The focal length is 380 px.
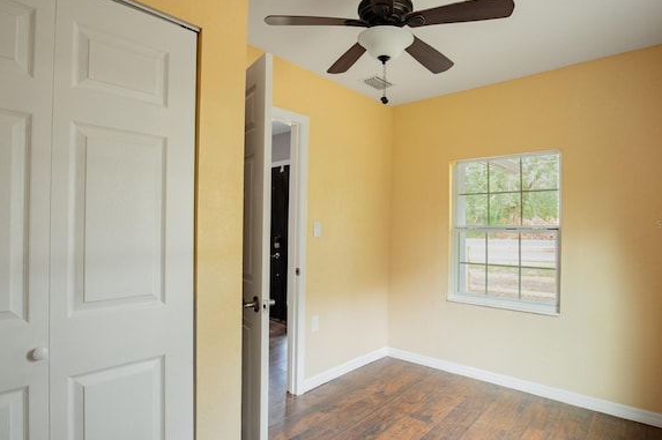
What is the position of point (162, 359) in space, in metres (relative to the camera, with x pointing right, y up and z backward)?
(-0.62, -0.52, -1.40)

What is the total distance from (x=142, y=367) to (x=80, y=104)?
915 mm

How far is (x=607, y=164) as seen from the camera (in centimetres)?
275

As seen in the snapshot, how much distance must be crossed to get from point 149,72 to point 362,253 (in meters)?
2.53

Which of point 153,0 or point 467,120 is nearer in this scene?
point 153,0

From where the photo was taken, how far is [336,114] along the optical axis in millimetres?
3321

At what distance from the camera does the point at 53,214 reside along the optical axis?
1.18 m

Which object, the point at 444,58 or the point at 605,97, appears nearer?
the point at 444,58

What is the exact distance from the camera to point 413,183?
3754 millimetres

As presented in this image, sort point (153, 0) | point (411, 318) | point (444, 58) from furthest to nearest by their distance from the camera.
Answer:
point (411, 318) > point (444, 58) > point (153, 0)

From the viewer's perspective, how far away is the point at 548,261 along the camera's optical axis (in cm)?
306

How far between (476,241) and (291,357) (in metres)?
1.90

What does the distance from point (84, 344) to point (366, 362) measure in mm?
2801

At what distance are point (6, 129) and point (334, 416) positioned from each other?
2409 millimetres

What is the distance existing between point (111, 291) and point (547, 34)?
9.10 ft

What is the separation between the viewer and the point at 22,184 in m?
1.13

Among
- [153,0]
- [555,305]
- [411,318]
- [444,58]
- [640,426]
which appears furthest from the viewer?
[411,318]

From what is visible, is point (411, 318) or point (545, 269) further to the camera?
point (411, 318)

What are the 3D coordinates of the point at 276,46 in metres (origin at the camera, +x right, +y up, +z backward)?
(-0.37, 1.19, -2.65)

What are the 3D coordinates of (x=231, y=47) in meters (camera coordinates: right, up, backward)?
(-0.41, 0.71, -1.58)

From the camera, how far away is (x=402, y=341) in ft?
12.3

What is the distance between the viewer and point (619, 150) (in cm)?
271

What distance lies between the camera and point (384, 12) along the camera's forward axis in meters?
1.76
